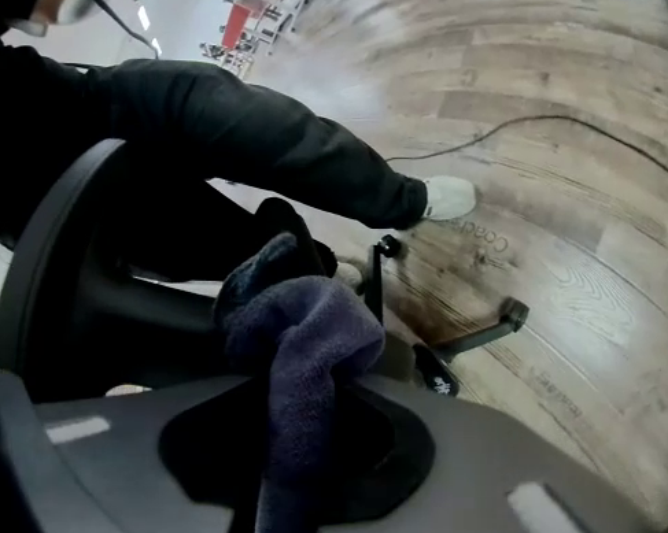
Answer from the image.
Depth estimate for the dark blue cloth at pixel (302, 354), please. 84 millimetres.
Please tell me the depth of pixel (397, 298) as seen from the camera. 669 millimetres.
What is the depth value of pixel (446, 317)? 538 millimetres.
